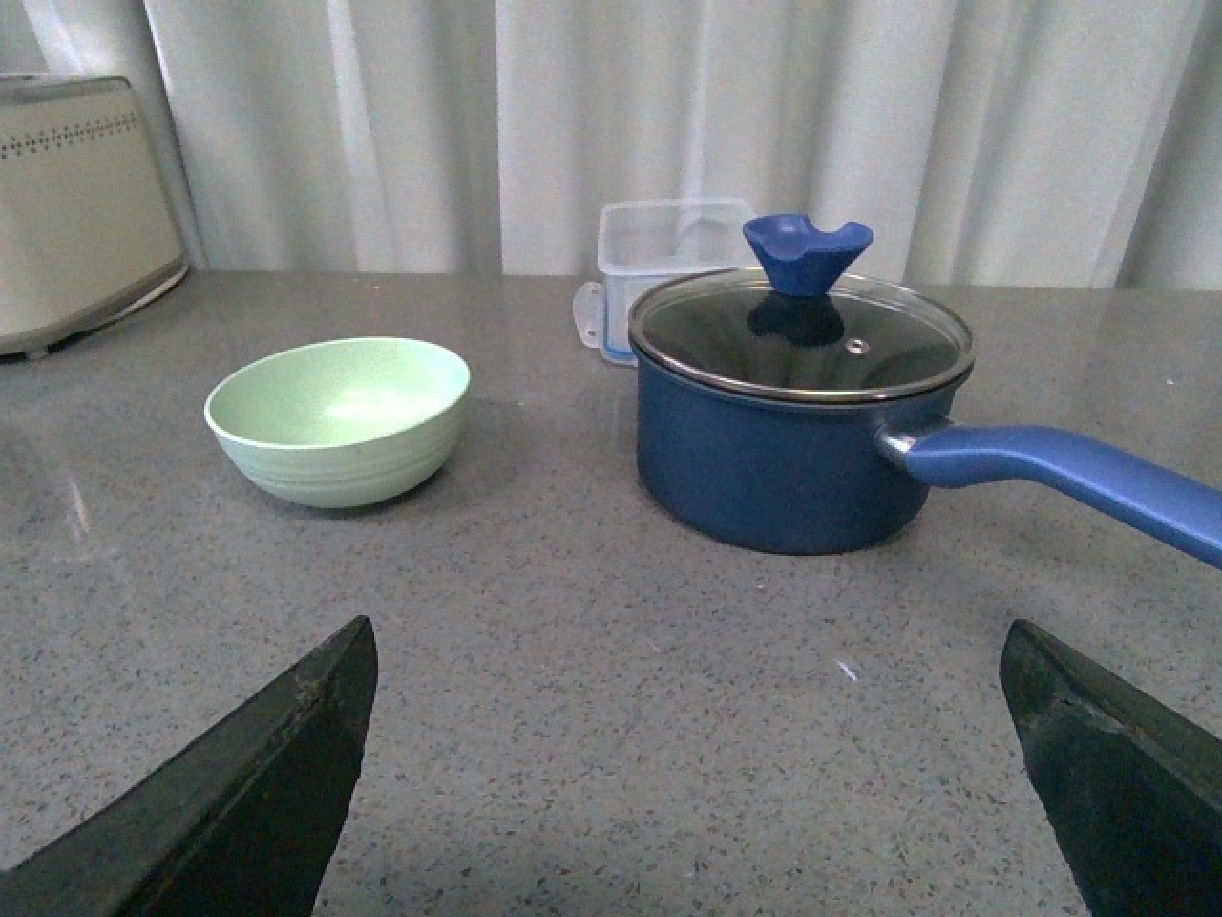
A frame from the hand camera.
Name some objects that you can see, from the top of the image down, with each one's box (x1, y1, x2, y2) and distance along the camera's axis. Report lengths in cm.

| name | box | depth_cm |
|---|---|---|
| beige toaster | [0, 75, 187, 357] | 60.9 |
| clear plastic container | [573, 197, 756, 365] | 72.8 |
| blue pot with lid | [628, 214, 1222, 567] | 31.4 |
| light green bowl | [204, 338, 470, 508] | 45.1 |

